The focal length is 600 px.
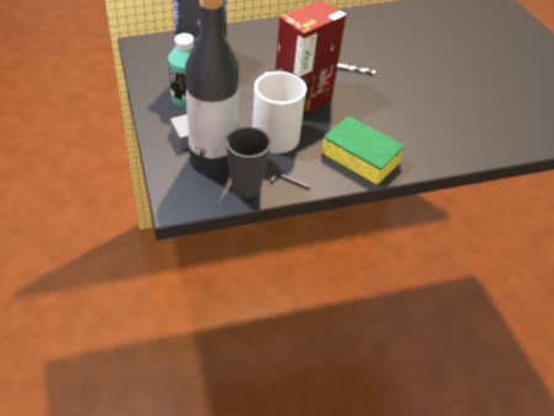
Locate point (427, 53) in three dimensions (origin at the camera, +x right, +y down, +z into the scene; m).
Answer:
(0.290, -0.302, 1.195)

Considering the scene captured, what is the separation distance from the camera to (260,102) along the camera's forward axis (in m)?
0.922

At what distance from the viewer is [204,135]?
0.878 meters

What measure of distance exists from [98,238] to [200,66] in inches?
47.70

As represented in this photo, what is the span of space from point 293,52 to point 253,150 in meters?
0.179

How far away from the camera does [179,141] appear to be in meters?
0.968

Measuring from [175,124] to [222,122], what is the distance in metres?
0.142

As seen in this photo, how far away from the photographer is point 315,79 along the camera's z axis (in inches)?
39.60

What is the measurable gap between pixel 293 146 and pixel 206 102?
21.0 cm

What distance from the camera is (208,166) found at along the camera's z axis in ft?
3.037

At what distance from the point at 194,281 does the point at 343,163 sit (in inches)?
37.33

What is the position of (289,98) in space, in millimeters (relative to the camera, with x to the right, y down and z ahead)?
(21, -180, 989)

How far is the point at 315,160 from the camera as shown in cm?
98.1

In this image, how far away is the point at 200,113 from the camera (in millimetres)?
848

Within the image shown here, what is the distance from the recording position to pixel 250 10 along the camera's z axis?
1.427 metres

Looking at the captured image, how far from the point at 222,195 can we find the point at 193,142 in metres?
0.092

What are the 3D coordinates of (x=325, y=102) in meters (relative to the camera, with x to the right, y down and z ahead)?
(0.085, -0.187, 1.071)

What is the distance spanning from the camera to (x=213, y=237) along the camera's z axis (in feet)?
6.287
